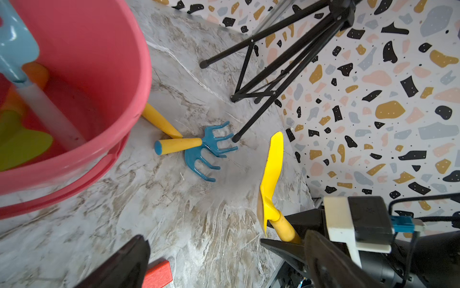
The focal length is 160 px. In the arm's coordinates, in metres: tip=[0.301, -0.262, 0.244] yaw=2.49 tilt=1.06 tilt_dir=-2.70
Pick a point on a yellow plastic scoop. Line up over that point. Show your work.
Yellow plastic scoop: pixel (269, 213)
Going straight down, the gripper lands at: (136, 231)
Gap right in the image ≈ 0.087 m
Gap up in the image ≈ 0.019 m
Image right, in the arm's axes = (cos(yaw), sin(yaw)) = (cos(2.49), sin(2.49)) = (-0.795, 0.606)
Image up, in the arm's axes = (-sin(yaw), cos(yaw)) = (-0.606, -0.795)
Move = gap right × image right + gap up × image up = 0.087 × (-0.795, 0.606) + 0.019 × (-0.606, -0.795) = (-0.081, 0.038) m
New position = tip + move = (0.301, -0.262) + (-0.081, 0.038) = (0.220, -0.224) m
Length of the move = √((-0.081)² + 0.038²) = 0.089 m
Lined up before moving (within 0.02 m)? 0.089 ≥ 0.02, so no
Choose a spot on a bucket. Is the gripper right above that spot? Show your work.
Bucket: pixel (94, 56)
Going straight down, the gripper lands at: (136, 231)
Gap right in the image ≈ -0.106 m
Gap up in the image ≈ 0.187 m
Image right, in the arm's axes = (cos(yaw), sin(yaw)) = (cos(2.49), sin(2.49)) = (-0.795, 0.606)
Image up, in the arm's axes = (-sin(yaw), cos(yaw)) = (-0.606, -0.795)
Move = gap right × image right + gap up × image up = -0.106 × (-0.795, 0.606) + 0.187 × (-0.606, -0.795) = (-0.029, -0.213) m
New position = tip + move = (0.301, -0.262) + (-0.029, -0.213) = (0.272, -0.475) m
Length of the move = √((-0.029)² + (-0.213)²) = 0.215 m
Lined up (within 0.02 m)? 0.215 ≥ 0.02, so no
